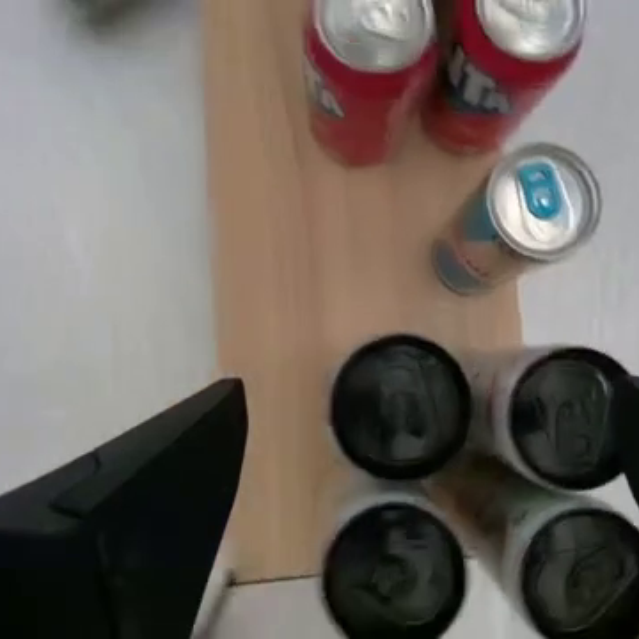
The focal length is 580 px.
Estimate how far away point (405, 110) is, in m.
0.299
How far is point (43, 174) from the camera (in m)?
0.398
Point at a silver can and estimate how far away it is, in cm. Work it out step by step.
Position in the image: (526, 220)
Opposite edges: (478, 188), (552, 262)
Size in pixels = √((552 - 478)² + (262 - 188)²) = 105 px
Real size ≈ 4.5 cm
Depth = focal length × real size / size in pixels = 580 × 4.5 / 105 = 24.9 cm
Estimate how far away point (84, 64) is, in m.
0.406
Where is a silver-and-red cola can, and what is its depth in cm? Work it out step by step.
Position in the image: (517, 36)
Opposite edges: (448, 55), (550, 85)
Size in pixels = √((550 - 448)² + (85 - 55)²) = 106 px
Real size ≈ 5.2 cm
Depth = focal length × real size / size in pixels = 580 × 5.2 / 106 = 28.5 cm
